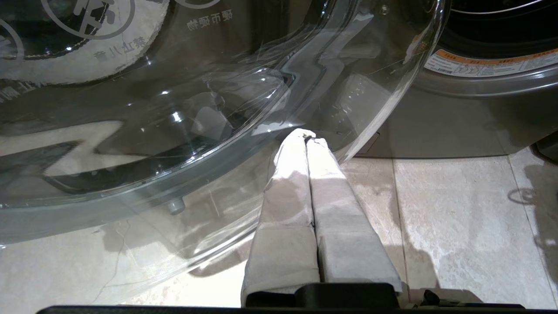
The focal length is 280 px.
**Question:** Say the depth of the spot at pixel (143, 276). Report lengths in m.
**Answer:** about 0.631 metres

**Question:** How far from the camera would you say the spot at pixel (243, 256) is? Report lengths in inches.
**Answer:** about 26.1 inches

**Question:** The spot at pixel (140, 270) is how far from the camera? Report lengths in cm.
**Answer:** about 63.6 centimetres

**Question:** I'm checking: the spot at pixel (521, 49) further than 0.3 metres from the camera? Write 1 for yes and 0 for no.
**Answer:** 1

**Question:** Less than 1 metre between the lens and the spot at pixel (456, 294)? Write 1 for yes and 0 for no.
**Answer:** 1

